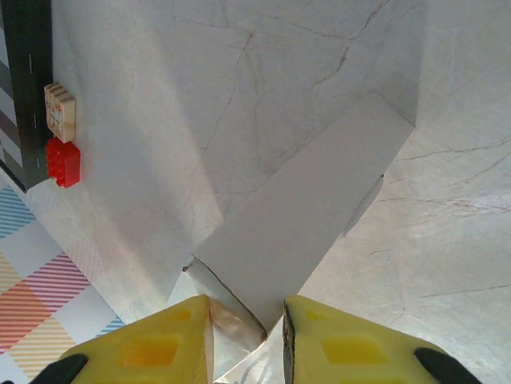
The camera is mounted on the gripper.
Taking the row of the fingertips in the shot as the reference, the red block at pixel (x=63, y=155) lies above it.
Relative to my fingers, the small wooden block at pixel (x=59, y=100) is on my left.
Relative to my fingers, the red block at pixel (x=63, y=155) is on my left.
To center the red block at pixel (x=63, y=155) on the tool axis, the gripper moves 8.0in left and 2.9in down.
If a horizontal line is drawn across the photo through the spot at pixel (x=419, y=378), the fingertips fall above it.
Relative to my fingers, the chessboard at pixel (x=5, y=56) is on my left.
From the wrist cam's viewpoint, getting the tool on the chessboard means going up.
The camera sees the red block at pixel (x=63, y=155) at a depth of 15.4in.
